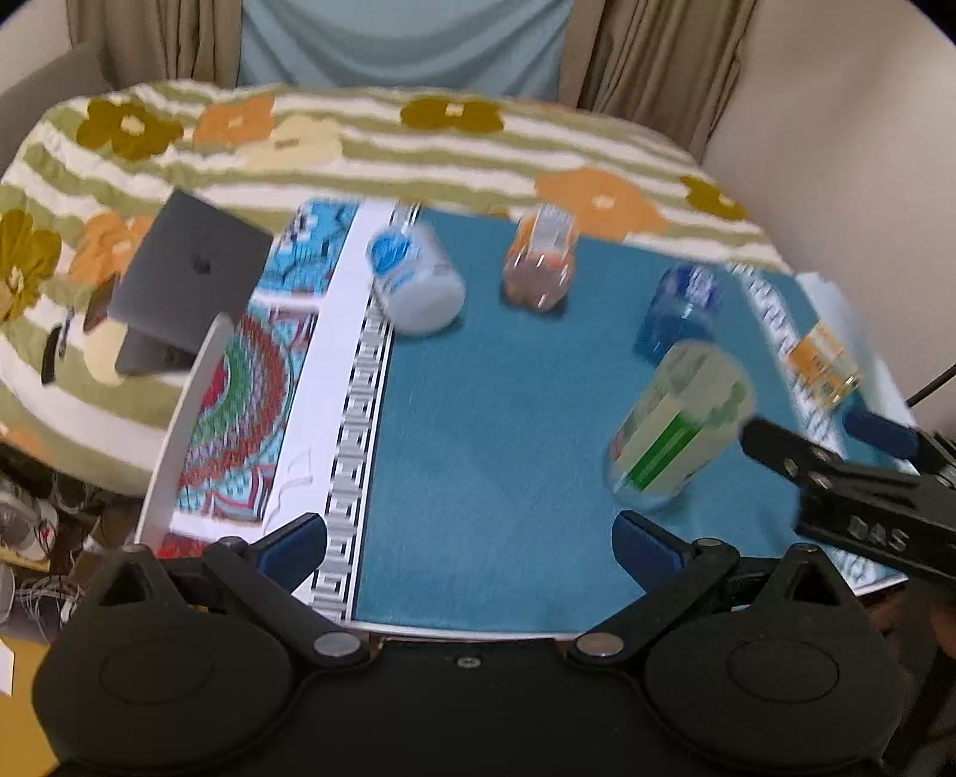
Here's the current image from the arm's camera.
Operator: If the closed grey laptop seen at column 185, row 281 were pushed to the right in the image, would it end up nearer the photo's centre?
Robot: yes
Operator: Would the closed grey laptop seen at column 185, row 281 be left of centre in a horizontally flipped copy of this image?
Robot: no
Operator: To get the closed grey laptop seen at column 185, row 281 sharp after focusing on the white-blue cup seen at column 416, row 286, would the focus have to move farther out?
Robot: yes
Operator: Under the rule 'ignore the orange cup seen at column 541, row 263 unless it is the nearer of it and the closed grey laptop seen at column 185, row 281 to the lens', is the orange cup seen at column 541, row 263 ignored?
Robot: no
